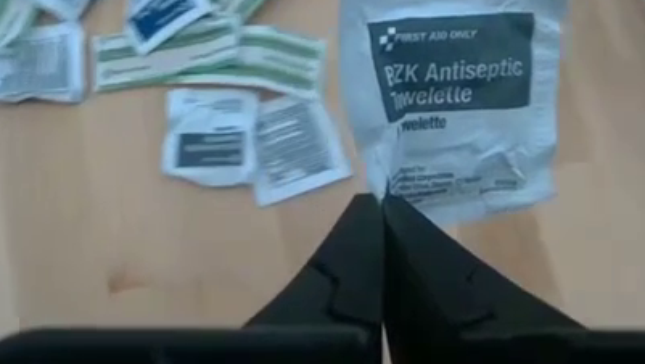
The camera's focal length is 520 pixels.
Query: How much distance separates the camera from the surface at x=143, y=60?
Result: 0.292 m
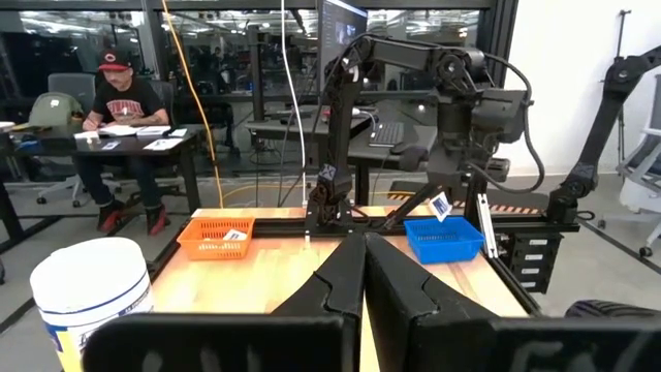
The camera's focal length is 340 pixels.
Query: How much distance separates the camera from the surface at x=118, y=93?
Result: 2.207 m
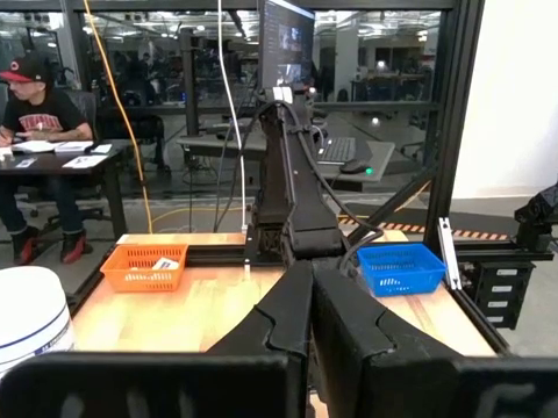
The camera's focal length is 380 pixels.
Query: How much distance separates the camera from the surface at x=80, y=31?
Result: 2.859 m
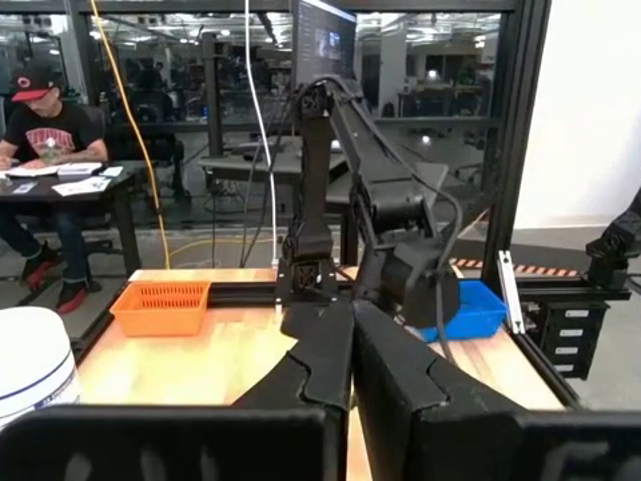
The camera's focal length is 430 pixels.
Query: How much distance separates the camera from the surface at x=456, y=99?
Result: 3.403 m
